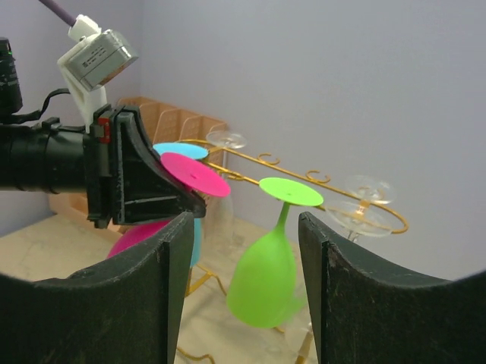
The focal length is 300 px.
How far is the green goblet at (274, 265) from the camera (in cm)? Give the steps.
Physical size ≈ 18.2 cm
Endpoints: (257, 326), (299, 182)
Apparent size = √((299 − 257)² + (326 − 182)²) = 150 px
Distance from the camera = focal length × physical size / apparent size = 300 × 18.2 / 150 = 36.4 cm
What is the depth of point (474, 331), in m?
0.038
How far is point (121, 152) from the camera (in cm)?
24.3
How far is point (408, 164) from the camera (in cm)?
66.6
